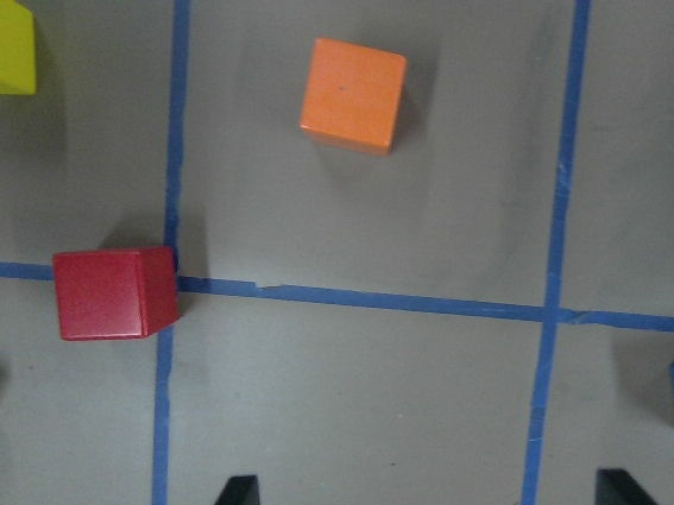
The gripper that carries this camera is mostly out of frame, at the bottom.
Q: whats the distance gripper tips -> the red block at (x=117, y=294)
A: Approximately 21.2 cm
